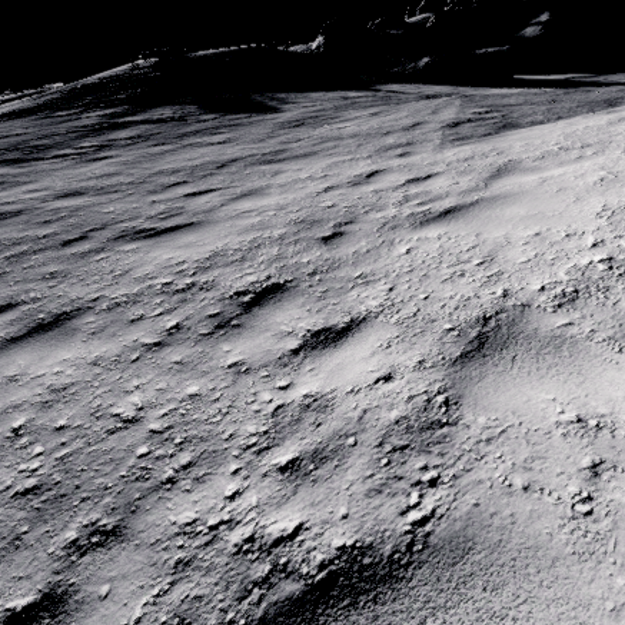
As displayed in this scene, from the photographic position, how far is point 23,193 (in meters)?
9.77

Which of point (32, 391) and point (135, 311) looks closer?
point (32, 391)

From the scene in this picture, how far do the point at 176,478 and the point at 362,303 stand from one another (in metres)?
1.93

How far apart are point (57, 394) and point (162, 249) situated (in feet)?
9.28

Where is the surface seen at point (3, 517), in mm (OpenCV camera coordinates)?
(-1700, 1111, 2710)

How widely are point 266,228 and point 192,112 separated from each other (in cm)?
1363

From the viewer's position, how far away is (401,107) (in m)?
13.2

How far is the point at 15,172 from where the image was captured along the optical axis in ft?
38.5

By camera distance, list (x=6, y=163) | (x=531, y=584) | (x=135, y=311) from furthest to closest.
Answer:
(x=6, y=163) > (x=135, y=311) > (x=531, y=584)

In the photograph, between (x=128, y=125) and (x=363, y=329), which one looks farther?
(x=128, y=125)

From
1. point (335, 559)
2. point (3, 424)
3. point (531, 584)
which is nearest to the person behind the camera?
point (531, 584)

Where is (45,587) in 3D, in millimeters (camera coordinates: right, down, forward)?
(-1243, 1266, 2311)

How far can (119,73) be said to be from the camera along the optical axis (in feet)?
81.6

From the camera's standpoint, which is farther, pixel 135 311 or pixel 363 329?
pixel 135 311

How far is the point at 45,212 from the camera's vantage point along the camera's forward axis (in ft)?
27.5

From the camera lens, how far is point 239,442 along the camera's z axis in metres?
2.84

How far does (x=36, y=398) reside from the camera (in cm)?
361

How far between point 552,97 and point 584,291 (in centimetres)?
1113

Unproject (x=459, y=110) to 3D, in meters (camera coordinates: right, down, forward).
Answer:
(3.79, -5.21, 11.20)

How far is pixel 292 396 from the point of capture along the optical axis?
3.08 metres

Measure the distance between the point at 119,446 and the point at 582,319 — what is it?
9.84ft

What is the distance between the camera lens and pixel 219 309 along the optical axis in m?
4.28

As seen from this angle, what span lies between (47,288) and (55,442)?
10.1 ft
